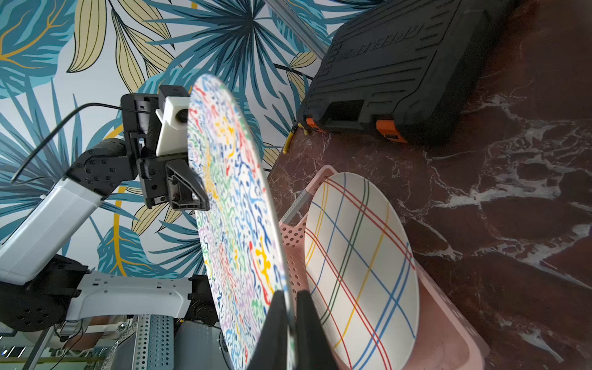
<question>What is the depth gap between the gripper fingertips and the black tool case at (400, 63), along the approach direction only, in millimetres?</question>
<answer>323 millimetres or so.</answer>
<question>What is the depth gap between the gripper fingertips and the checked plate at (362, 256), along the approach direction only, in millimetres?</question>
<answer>148 millimetres or so.</answer>
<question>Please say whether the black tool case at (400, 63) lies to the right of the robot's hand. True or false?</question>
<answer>true</answer>
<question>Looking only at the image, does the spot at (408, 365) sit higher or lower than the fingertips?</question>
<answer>In the image, the spot at (408, 365) appears lower than the fingertips.</answer>
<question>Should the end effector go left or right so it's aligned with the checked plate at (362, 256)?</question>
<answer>Hmm, right.</answer>
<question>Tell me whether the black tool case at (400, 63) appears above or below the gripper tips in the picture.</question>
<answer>The black tool case at (400, 63) appears above the gripper tips in the picture.</answer>
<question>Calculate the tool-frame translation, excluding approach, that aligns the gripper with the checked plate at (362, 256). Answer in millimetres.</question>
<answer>Move the gripper 95 millimetres right and 123 millimetres down.</answer>
